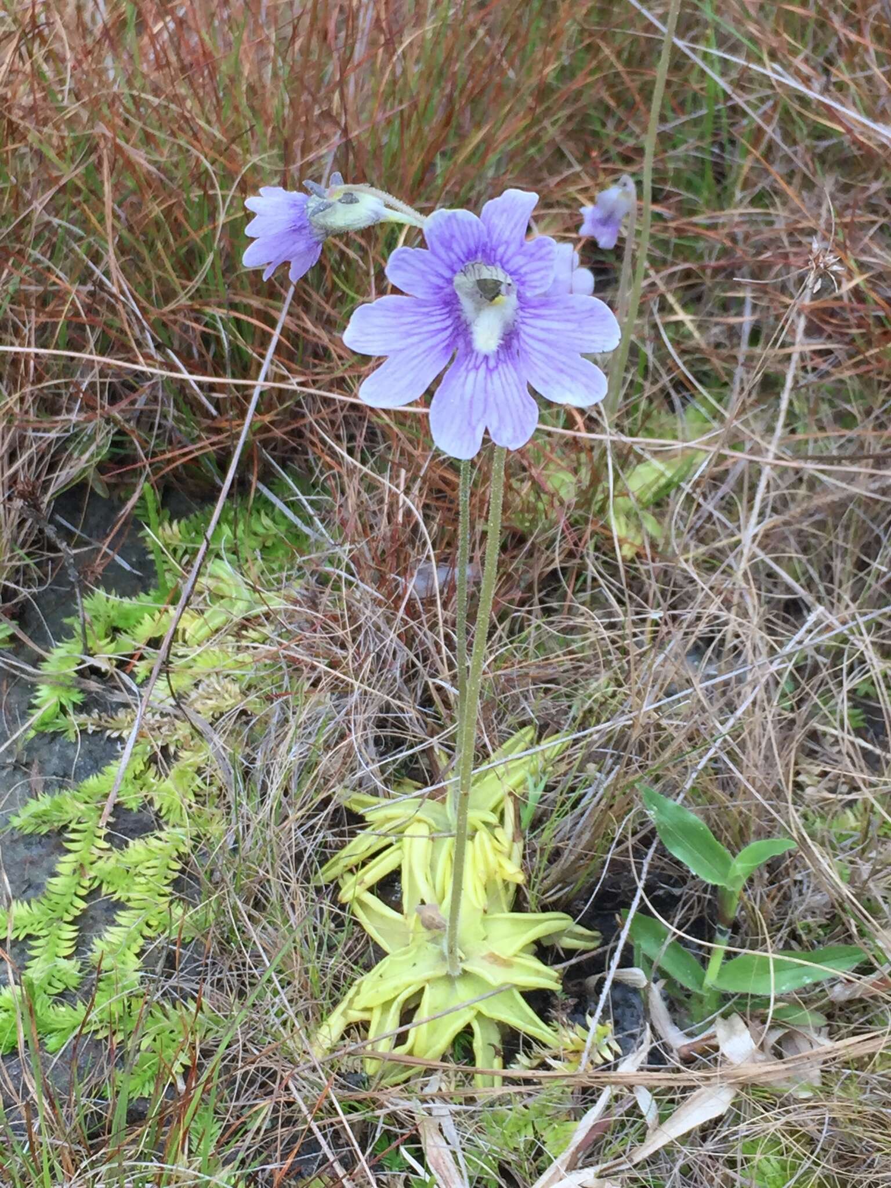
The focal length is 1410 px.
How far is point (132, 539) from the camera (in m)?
0.397
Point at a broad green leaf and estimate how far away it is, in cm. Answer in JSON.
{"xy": [785, 970], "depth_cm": 30.1}
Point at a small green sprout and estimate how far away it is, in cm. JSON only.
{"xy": [730, 893], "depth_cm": 31.1}
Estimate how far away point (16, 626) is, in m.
0.369
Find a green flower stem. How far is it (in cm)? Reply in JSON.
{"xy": [474, 702], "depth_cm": 27.3}
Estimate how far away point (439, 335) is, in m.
0.246
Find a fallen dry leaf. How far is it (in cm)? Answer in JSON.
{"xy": [685, 1119], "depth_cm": 29.3}
